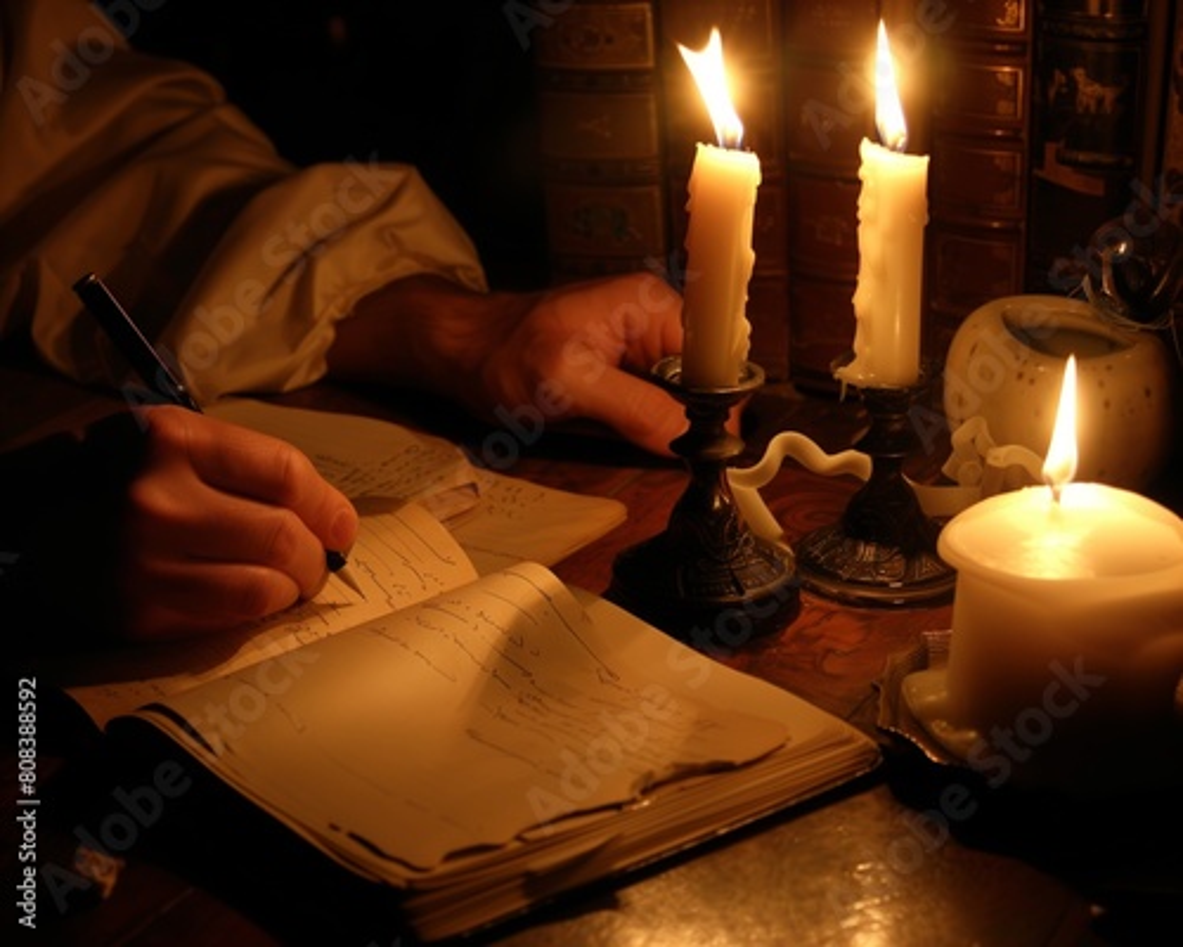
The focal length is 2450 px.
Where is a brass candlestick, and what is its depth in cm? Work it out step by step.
Position in the image: (708, 538)
Endpoints: (677, 356), (710, 649)
Span in pixels = sqrt((710 - 677)^2 + (649 - 356)^2) = 295 px
True span: about 9.6 cm
Distance from the camera = focal length * true span / span in pixels = 2450 * 9.6 / 295 = 79.7 cm
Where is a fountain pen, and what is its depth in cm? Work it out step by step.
Position in the image: (162, 372)
Endpoints: (76, 282), (363, 597)
Span in pixels = sqrt((363 - 76)^2 + (597 - 282)^2) = 426 px
True span: about 14.6 cm
Distance from the camera = focal length * true span / span in pixels = 2450 * 14.6 / 426 = 84.0 cm
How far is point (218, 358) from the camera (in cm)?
99.4
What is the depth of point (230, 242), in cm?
102.3
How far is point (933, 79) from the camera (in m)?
0.902
